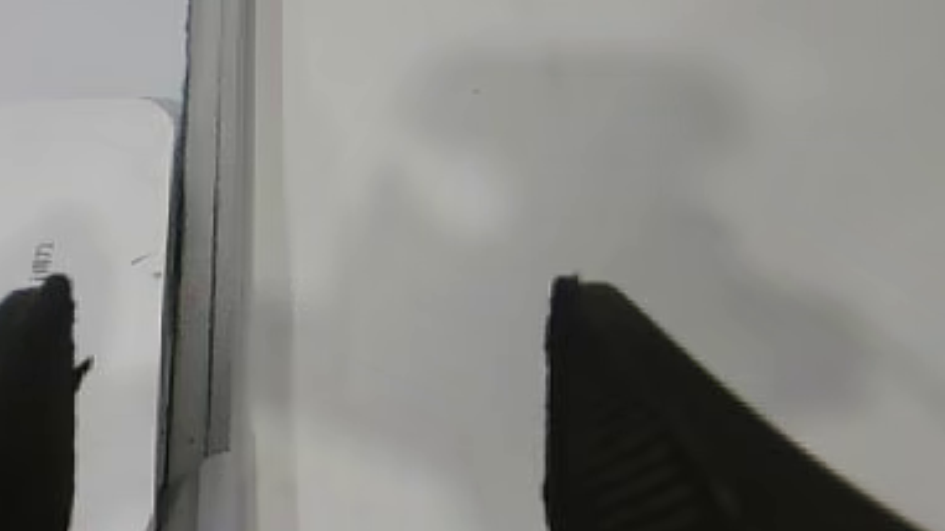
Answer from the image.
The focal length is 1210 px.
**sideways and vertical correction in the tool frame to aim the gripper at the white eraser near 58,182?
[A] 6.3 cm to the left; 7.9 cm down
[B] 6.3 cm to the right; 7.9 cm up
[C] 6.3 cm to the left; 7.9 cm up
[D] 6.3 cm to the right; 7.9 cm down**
[A]

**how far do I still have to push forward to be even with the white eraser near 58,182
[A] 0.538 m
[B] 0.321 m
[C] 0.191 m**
[C]

